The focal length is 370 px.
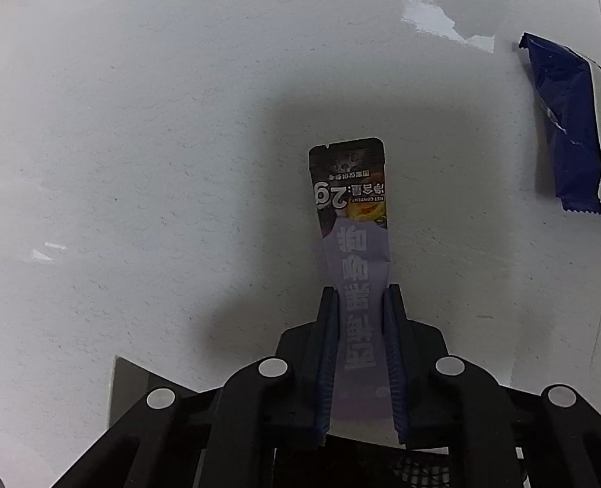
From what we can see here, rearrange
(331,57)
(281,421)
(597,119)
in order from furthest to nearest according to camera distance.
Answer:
(331,57) > (597,119) > (281,421)

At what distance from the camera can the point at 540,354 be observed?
122mm

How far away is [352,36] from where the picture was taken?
0.474ft

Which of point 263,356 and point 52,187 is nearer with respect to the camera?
point 263,356

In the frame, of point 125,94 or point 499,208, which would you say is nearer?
point 499,208

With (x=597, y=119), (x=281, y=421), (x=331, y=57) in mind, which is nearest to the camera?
(x=281, y=421)

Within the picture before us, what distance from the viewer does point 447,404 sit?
0.222ft

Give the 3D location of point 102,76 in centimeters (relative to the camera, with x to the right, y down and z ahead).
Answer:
(-10.9, -8.4, 15.9)

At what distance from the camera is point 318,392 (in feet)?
0.242

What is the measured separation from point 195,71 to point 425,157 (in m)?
0.111

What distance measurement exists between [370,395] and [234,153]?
0.108 metres

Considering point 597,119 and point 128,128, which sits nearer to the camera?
point 597,119

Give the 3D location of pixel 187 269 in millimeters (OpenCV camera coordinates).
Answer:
(-46, 10, 142)

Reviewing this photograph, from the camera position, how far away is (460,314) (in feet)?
0.420

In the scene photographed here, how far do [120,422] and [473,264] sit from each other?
0.417 ft

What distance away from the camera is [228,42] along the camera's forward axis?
0.151m

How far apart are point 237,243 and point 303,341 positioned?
60 mm

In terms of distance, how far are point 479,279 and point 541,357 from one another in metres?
0.046

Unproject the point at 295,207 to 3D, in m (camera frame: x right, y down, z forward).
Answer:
(-0.002, -0.014, 0.139)

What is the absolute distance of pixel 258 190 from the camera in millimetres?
142

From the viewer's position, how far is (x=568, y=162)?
107 mm

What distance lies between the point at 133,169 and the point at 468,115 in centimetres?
14.8

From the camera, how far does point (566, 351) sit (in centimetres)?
12.0
